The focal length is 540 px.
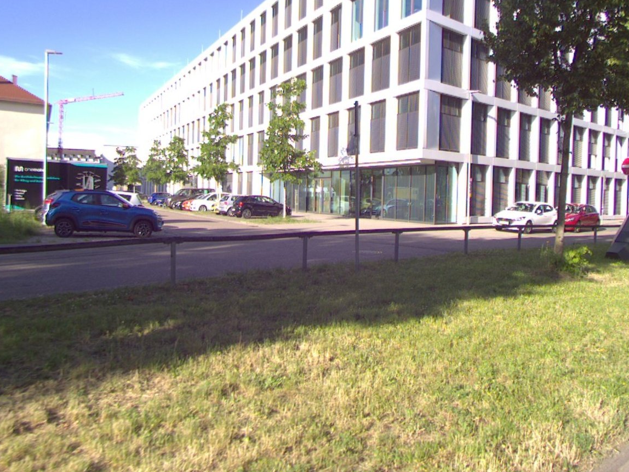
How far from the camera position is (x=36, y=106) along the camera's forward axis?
68.1 meters

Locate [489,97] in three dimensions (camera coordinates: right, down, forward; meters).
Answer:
(10.00, -7.64, 31.15)

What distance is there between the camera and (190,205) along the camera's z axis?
42997mm

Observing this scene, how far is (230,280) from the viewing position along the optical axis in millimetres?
7950

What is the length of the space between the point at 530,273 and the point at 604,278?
122 cm

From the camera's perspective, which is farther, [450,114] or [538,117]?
[538,117]

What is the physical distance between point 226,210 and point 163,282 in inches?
1179

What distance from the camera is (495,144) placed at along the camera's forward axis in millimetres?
31919

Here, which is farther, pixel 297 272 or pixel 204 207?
pixel 204 207

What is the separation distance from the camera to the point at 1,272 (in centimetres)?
935

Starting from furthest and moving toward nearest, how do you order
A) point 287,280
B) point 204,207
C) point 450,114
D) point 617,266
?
point 204,207 → point 450,114 → point 617,266 → point 287,280

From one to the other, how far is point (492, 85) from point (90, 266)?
2738 cm

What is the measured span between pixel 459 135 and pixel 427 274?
22648mm

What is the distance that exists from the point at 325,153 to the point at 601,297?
30.1m

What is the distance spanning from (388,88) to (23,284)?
2499 cm

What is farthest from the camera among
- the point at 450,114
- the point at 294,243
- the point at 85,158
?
the point at 450,114

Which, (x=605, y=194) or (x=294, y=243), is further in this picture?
(x=605, y=194)

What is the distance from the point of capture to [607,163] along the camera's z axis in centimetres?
4396

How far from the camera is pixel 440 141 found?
28632mm

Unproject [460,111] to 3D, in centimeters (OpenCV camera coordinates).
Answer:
(805, -665, 2994)

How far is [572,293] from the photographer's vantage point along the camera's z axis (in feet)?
25.7

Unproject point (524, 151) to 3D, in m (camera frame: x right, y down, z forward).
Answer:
(13.31, -5.21, 34.80)

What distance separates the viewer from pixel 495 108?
31.8 m
